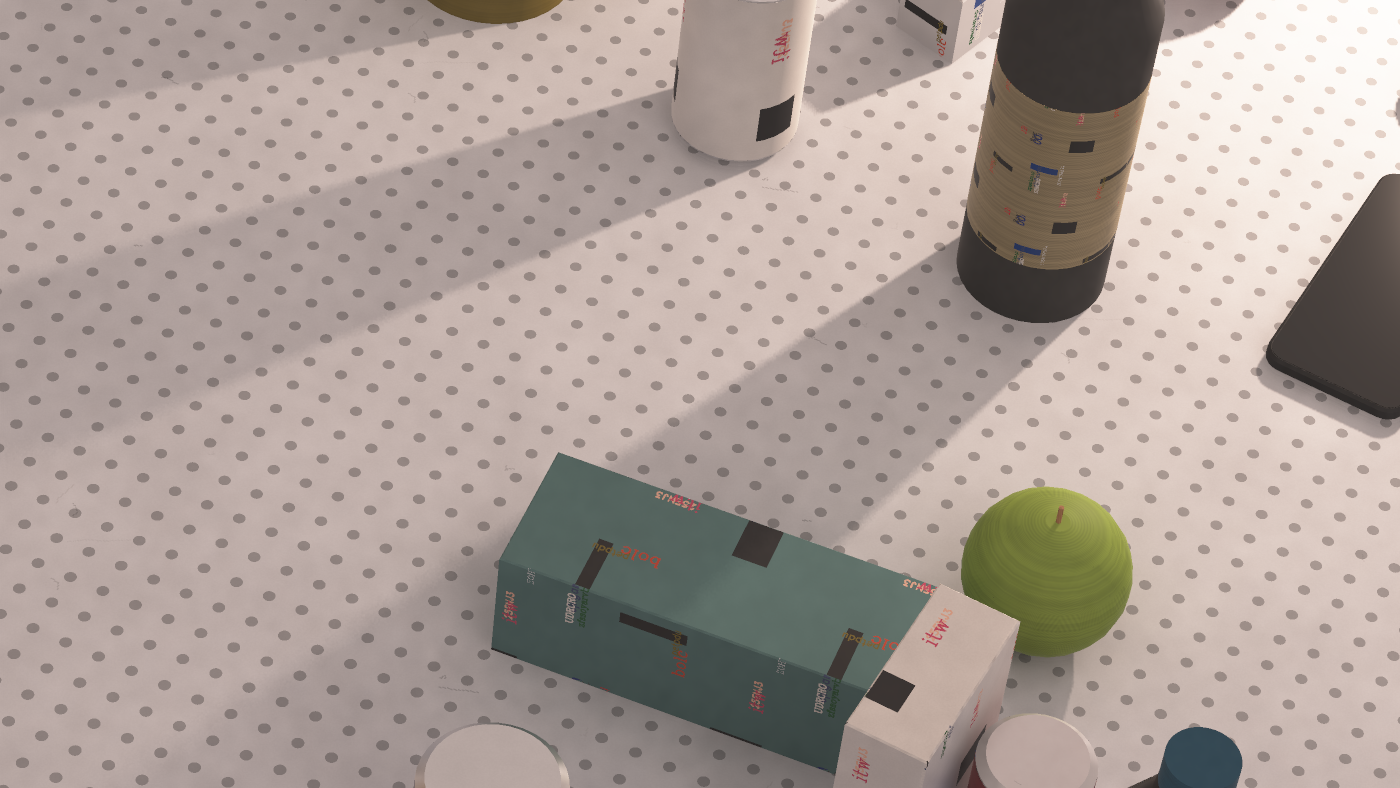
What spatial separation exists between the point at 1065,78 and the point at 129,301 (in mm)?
473

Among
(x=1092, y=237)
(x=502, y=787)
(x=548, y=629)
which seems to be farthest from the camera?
(x=1092, y=237)

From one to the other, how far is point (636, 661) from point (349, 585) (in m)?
0.149

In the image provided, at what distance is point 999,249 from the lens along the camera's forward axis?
2.319 meters

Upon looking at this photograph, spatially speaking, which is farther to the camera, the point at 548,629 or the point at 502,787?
the point at 548,629

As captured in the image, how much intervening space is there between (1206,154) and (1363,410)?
185mm

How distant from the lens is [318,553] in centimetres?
221.0

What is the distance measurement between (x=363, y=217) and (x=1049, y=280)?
34.5 centimetres

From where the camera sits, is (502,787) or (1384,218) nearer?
(502,787)

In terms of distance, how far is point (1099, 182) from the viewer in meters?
2.277

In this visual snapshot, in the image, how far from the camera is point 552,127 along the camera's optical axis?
2.408m

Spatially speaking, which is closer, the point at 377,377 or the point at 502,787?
the point at 502,787

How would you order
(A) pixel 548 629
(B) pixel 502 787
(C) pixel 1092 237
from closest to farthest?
(B) pixel 502 787 → (A) pixel 548 629 → (C) pixel 1092 237

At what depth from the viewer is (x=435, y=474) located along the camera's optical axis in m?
2.248

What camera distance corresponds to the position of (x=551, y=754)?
199.3 centimetres

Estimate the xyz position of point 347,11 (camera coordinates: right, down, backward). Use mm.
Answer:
(-184, -200, -2450)

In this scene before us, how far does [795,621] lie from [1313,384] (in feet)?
1.160

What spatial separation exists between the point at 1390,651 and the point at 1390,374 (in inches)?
6.71

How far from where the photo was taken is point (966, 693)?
6.494 ft

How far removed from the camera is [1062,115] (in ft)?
7.340

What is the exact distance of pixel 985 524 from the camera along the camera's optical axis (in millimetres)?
2180

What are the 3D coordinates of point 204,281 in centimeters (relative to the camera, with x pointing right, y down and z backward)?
(-24.5, -5.6, -231.7)

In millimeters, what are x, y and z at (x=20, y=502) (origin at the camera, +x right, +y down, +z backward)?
(-321, 51, -2214)
